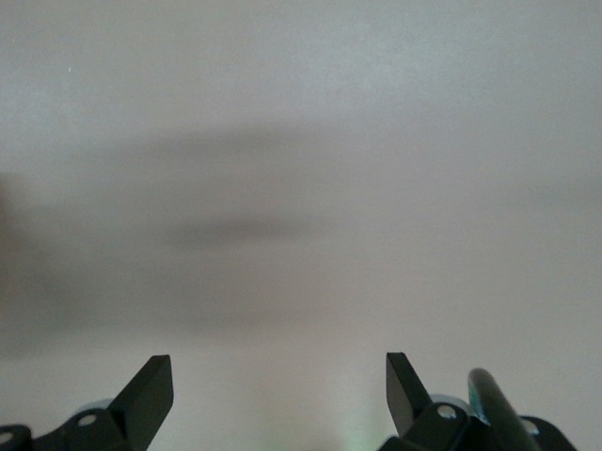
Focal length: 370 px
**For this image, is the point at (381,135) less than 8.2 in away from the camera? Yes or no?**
no

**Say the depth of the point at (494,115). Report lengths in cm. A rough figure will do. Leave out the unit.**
43

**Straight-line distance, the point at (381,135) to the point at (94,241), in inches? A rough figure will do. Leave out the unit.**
16

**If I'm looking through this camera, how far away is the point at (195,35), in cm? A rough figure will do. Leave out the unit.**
41

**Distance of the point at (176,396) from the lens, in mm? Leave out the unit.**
587

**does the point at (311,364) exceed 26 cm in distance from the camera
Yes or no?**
yes

